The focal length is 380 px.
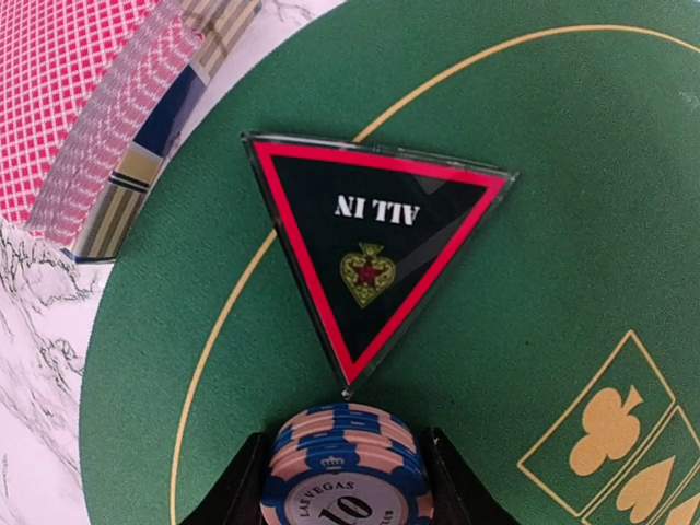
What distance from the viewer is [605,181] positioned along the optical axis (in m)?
0.09

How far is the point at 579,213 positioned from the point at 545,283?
0.02m

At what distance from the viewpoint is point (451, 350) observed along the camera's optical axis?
94 mm

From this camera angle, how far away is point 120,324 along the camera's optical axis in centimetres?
9.5

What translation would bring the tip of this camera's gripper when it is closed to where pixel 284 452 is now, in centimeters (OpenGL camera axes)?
(-1.3, 1.0, 2.0)

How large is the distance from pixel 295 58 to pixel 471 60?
0.165 feet

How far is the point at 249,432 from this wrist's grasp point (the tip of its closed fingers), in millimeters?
27

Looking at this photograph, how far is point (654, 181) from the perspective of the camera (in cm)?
9.3

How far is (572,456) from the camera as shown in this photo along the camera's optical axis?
3.67 inches

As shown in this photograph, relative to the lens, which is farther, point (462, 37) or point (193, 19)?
point (462, 37)

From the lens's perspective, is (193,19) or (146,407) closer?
(193,19)

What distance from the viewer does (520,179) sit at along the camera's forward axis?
94mm

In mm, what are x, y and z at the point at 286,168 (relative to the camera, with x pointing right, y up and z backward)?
(-13, 21, -84)

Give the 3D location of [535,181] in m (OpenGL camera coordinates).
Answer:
(0.054, 0.022, -0.094)

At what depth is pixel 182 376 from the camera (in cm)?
9.5

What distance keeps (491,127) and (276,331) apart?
0.262 feet

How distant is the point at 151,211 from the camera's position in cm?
9.5

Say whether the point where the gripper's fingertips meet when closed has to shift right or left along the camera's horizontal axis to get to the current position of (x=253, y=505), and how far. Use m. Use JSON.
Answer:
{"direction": "left", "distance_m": 0.021}

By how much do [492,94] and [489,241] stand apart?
0.138 ft

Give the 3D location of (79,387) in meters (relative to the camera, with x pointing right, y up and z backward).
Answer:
(-0.086, -0.042, -0.098)

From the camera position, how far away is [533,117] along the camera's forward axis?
0.09 m

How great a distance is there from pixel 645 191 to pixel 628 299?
3.5 cm

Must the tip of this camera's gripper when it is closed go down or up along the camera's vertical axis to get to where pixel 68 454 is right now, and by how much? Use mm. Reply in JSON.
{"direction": "down", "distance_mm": 18}
